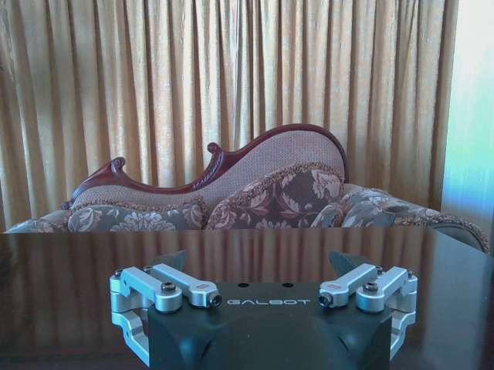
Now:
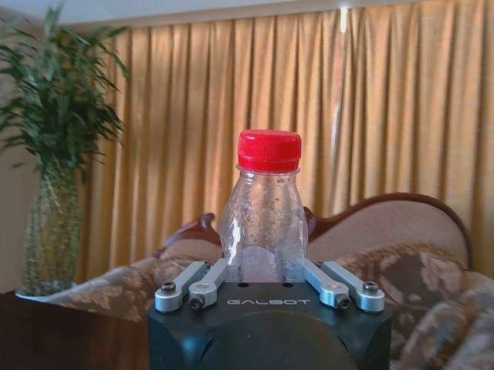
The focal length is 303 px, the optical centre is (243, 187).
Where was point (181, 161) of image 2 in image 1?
[77, 108]
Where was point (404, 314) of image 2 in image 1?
[300, 219]
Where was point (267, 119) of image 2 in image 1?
[168, 60]
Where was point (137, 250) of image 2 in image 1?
[38, 209]
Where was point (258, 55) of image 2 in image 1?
out of view
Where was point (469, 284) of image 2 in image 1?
[346, 191]
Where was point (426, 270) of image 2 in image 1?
[315, 183]
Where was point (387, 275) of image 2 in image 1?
[287, 191]
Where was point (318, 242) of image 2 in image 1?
[228, 173]
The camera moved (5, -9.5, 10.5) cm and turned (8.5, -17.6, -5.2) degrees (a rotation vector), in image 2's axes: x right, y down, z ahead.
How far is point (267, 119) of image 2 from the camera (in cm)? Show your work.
Match in image 1: (168, 60)
Lens distortion: small
Without the rotation = (168, 60) rotated by (-8.5, 17.6, 5.2) degrees = (273, 111)
Disparity in y = 111 − 119 = -8 px, too small to triangulate
Depth ≈ 224.1 cm
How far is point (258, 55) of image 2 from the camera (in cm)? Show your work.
Match in image 1: out of view, so can't triangulate
Depth ≈ 227.1 cm
